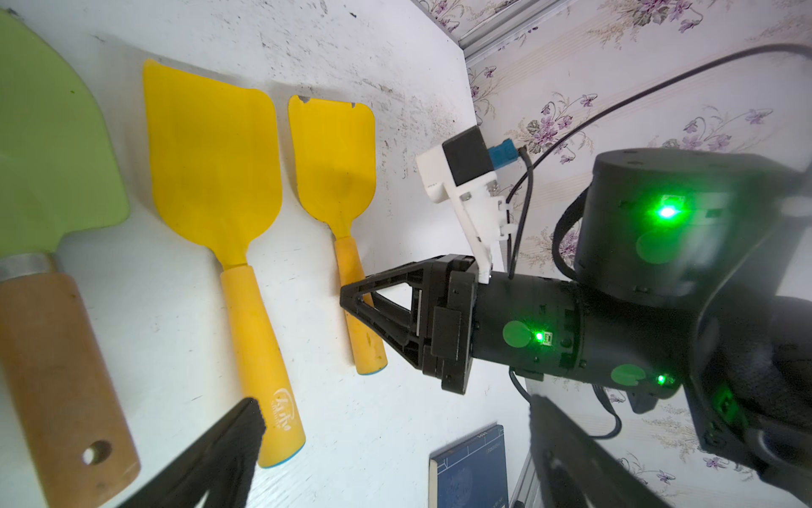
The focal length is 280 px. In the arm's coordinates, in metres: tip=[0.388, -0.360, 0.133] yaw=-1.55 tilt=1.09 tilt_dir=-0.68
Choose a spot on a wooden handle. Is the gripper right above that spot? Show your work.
Wooden handle: at (77, 387)
Going straight down, the gripper lands at: (257, 382)
Gap right in the image: about -0.068 m
Gap up in the image: about 0.005 m
Image right, in the arm's axes = (cos(yaw), sin(yaw)) = (cos(-1.55), sin(-1.55)) = (0.021, -1.000)
Image up, in the arm's axes = (-sin(yaw), cos(yaw)) = (1.000, 0.021)
Move = gap right * image right + gap up * image up = -0.068 * (0.021, -1.000) + 0.005 * (1.000, 0.021) = (0.004, 0.068) m
New position = tip + move = (0.388, -0.360) + (0.004, 0.068) = (0.392, -0.292) m
Distance to move = sqrt(0.004^2 + 0.068^2) = 0.068 m
Lined up (within 0.02 m)? 0.068 >= 0.02, so no
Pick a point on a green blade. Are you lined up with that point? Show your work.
Green blade: at (74, 175)
Going straight down, the gripper lands at: (257, 382)
Gap right in the image: about -0.085 m
Gap up in the image: about 0.086 m
Image right, in the arm's axes = (cos(yaw), sin(yaw)) = (cos(-1.55), sin(-1.55)) = (0.021, -1.000)
Image up, in the arm's axes = (-sin(yaw), cos(yaw)) = (1.000, 0.021)
Move = gap right * image right + gap up * image up = -0.085 * (0.021, -1.000) + 0.086 * (1.000, 0.021) = (0.084, 0.087) m
New position = tip + move = (0.388, -0.360) + (0.084, 0.087) = (0.472, -0.273) m
Distance to move = sqrt(0.084^2 + 0.087^2) = 0.121 m
Lined up (within 0.02 m)? 0.121 >= 0.02, so no
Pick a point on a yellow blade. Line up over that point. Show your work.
Yellow blade: at (209, 120)
Going straight down, the gripper lands at: (257, 382)
Gap right in the image: about -0.044 m
Gap up in the image: about 0.130 m
Image right, in the arm's axes = (cos(yaw), sin(yaw)) = (cos(-1.55), sin(-1.55)) = (0.021, -1.000)
Image up, in the arm's axes = (-sin(yaw), cos(yaw)) = (1.000, 0.021)
Move = gap right * image right + gap up * image up = -0.044 * (0.021, -1.000) + 0.130 * (1.000, 0.021) = (0.129, 0.047) m
New position = tip + move = (0.388, -0.360) + (0.129, 0.047) = (0.517, -0.313) m
Distance to move = sqrt(0.129^2 + 0.047^2) = 0.137 m
Already lined up (within 0.02 m)? 0.137 >= 0.02, so no
